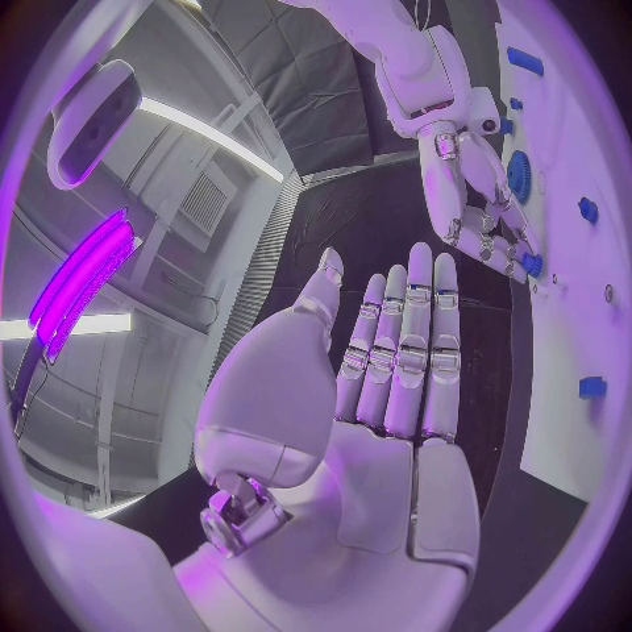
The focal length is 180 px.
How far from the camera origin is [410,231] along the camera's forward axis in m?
0.761

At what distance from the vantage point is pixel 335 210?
45.06 inches

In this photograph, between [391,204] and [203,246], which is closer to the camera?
[391,204]

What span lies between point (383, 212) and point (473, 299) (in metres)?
0.593

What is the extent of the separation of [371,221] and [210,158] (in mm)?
1893

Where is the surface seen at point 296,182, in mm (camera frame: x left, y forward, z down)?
(229, 1632, -1102)

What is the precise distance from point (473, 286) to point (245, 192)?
103.19 inches

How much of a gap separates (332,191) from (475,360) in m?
1.240

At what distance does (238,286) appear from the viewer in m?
1.716

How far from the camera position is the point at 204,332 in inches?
72.73

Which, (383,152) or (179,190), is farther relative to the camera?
(179,190)

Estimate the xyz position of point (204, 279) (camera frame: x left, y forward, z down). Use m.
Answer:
(1.487, 2.038, -0.391)

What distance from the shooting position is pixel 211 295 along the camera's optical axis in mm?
1985

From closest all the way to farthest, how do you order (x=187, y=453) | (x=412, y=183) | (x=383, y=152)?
(x=412, y=183), (x=383, y=152), (x=187, y=453)

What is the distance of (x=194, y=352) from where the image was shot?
177.7 centimetres

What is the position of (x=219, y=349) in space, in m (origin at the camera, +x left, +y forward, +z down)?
(0.973, 1.579, 0.250)

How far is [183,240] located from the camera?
1.726 m

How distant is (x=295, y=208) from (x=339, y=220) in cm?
57.8

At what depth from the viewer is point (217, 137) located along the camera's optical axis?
106.7 centimetres

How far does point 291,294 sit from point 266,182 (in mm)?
1718

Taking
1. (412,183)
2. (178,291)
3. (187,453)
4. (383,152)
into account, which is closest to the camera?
(412,183)

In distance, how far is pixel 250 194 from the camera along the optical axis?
217.5 centimetres
